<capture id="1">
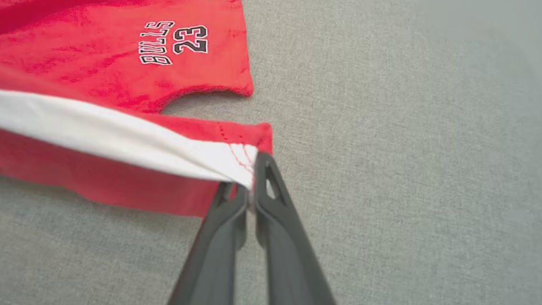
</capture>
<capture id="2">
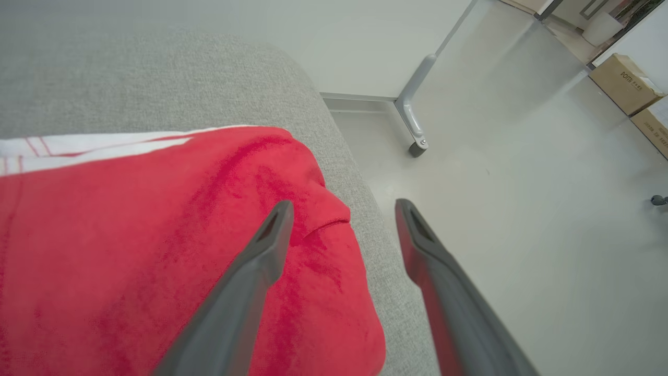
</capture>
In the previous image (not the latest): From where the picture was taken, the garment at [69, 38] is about 0.216 metres away.
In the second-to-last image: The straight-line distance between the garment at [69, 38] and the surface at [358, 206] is 0.267 metres.
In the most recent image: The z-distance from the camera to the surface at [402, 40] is 0.702 metres.
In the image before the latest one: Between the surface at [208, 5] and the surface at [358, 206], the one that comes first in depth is the surface at [358, 206].
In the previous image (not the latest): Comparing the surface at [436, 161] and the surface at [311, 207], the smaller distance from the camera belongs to the surface at [311, 207].
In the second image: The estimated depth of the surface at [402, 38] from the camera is 0.696 metres.
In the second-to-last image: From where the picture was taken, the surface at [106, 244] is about 0.180 metres away.
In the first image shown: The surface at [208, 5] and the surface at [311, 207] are 0.223 metres apart.
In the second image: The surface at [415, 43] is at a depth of 0.734 metres.
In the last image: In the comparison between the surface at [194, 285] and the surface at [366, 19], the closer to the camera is the surface at [194, 285].
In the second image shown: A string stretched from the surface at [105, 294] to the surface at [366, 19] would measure 0.687 metres.
